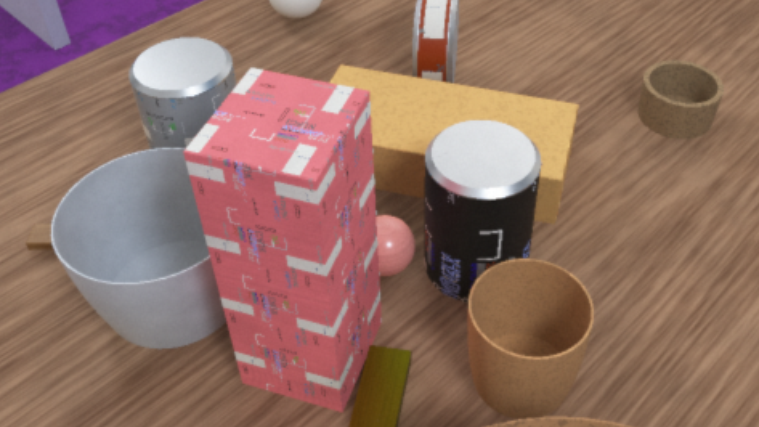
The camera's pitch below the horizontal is 46 degrees.
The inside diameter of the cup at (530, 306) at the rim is 0.070 meters.
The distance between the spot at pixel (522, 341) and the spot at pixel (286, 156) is 0.236 meters.
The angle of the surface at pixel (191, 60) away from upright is 90 degrees.
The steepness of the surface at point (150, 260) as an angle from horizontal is 1 degree.
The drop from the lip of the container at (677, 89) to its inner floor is 0.034 meters.
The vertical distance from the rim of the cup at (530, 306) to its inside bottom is 0.068 meters.
